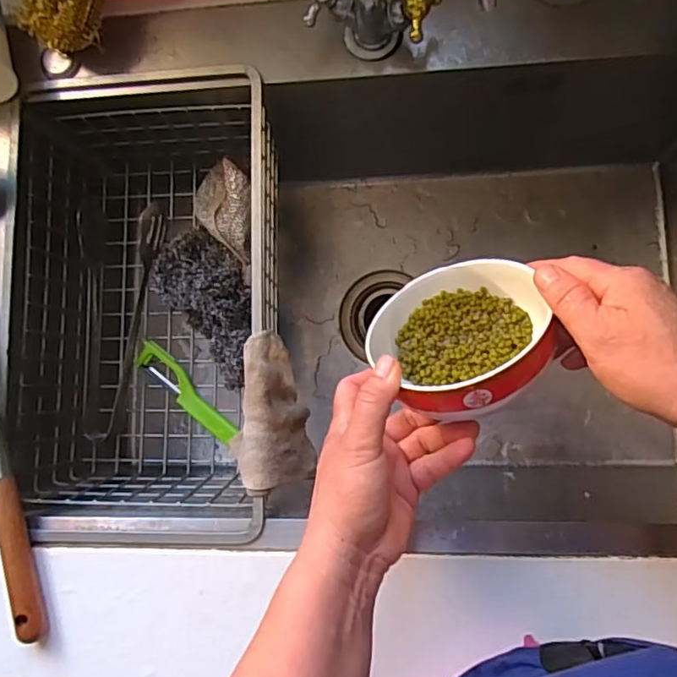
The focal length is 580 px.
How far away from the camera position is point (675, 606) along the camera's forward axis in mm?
403

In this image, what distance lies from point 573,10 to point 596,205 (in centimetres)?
23.6

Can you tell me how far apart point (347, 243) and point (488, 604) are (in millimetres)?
404

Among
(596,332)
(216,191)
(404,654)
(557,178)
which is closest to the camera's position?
(596,332)

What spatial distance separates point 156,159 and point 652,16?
1.512ft

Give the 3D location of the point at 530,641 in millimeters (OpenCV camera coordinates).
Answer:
(127, 200, 385)

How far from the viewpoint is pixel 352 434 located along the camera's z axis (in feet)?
1.08

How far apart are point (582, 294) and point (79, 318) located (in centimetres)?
46.9

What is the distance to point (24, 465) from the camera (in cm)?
50.1

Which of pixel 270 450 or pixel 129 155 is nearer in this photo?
pixel 270 450

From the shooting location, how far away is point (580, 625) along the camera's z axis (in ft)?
1.32

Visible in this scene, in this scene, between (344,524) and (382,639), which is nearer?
(344,524)

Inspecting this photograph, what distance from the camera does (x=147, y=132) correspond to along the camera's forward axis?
1.745 ft

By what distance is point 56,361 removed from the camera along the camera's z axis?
0.54 metres

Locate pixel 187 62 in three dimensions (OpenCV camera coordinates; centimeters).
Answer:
(-12.9, -23.6, 48.5)

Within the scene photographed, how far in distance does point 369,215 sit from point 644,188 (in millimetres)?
299

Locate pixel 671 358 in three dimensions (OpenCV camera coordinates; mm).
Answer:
(163, 10, 280)

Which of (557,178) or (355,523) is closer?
(355,523)

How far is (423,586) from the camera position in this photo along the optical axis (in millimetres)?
416

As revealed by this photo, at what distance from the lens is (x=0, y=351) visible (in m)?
0.48

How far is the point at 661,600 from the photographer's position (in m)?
0.40

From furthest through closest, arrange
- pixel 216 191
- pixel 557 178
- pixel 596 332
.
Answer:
pixel 557 178
pixel 216 191
pixel 596 332

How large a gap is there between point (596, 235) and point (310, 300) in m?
0.33
